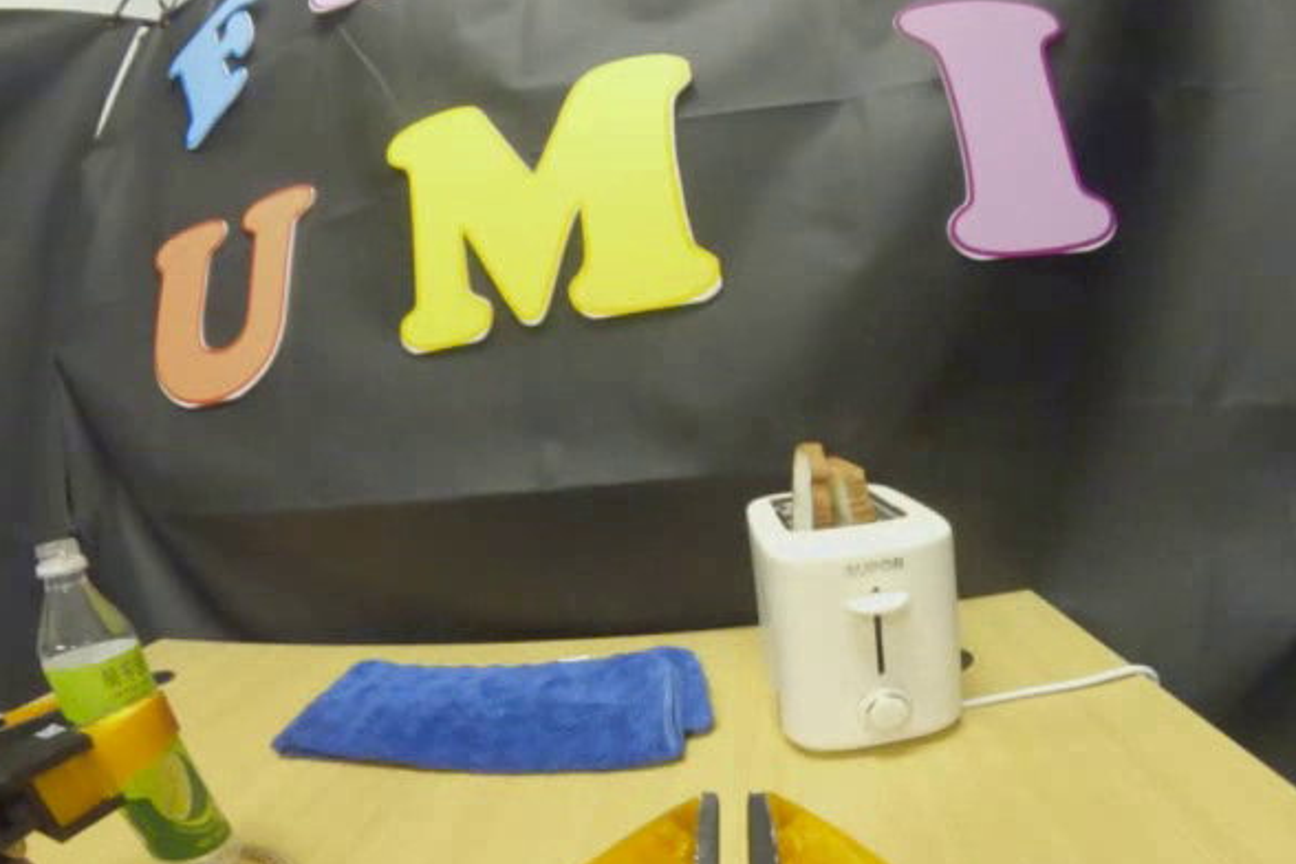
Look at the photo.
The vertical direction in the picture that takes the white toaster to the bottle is down.
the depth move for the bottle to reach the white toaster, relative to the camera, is farther
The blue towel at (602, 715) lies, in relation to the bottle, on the right side of it in the image.
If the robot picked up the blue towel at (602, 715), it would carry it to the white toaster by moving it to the right in the frame.
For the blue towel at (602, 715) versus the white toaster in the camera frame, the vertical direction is down.
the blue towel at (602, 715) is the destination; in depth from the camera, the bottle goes farther
